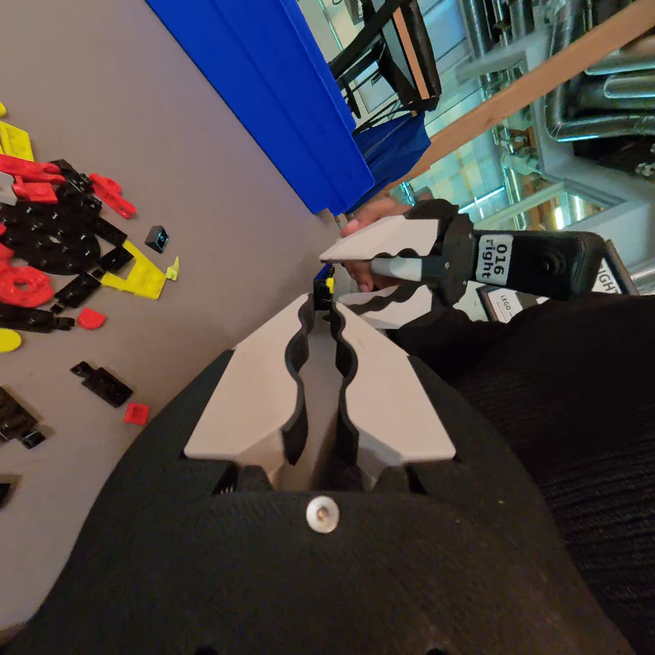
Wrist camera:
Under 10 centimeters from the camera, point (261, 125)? no
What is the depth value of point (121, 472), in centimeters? The depth is 6.1 centimeters.
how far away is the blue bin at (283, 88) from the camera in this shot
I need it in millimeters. 295 millimeters, roughly.
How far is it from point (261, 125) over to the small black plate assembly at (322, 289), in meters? About 0.300 meters, straight-line.
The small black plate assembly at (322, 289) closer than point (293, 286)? yes
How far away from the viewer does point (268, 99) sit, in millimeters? About 304 millimeters from the camera.
